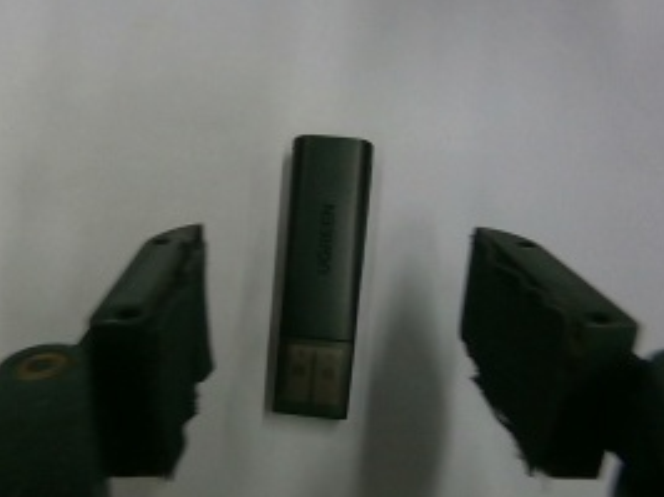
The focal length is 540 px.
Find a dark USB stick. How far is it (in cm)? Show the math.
Location: (333, 158)
Edge pixels: (311, 416), (334, 137)
Span in pixels = √((334 − 311)² + (416 − 137)²) = 280 px
Actual span ≈ 6.2 cm
Distance = focal length × actual span / span in pixels = 540 × 6.2 / 280 = 12.0 cm
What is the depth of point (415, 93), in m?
0.134
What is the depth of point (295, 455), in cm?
11.8
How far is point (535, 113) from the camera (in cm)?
13.3
